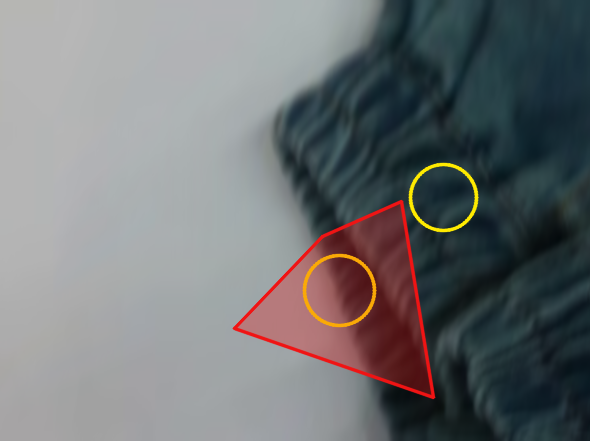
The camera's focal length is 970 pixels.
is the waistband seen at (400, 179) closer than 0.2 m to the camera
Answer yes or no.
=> no
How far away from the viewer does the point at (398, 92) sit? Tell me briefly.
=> It's 0.270 m away.
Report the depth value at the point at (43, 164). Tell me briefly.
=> About 0.306 m from the camera.
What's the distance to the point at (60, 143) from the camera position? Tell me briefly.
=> Looks like 0.306 m.
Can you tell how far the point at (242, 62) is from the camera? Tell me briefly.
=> That's 0.296 m.
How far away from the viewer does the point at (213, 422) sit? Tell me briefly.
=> I'd estimate 0.278 m.
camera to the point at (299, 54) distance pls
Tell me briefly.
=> I'd say 0.292 m.
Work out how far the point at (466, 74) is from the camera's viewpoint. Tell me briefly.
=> It's roughly 0.267 m from the lens.
